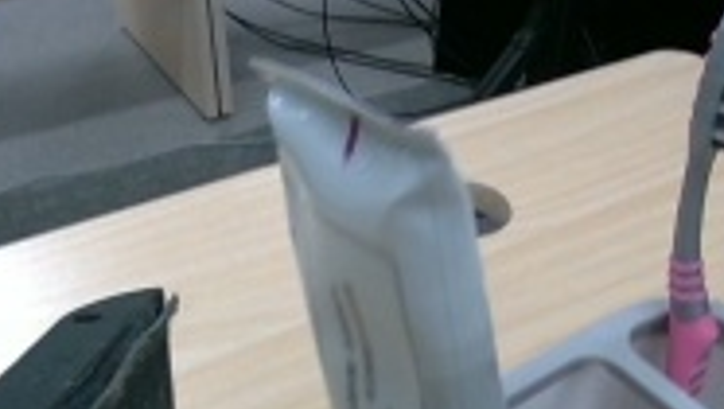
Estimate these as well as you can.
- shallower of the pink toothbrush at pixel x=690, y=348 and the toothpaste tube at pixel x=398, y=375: the toothpaste tube
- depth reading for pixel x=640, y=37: 1.3 m
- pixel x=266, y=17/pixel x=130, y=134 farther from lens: pixel x=266, y=17
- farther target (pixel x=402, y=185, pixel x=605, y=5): pixel x=605, y=5
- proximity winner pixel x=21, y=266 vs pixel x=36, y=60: pixel x=21, y=266
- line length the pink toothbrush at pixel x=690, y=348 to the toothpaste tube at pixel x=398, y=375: 0.1 m
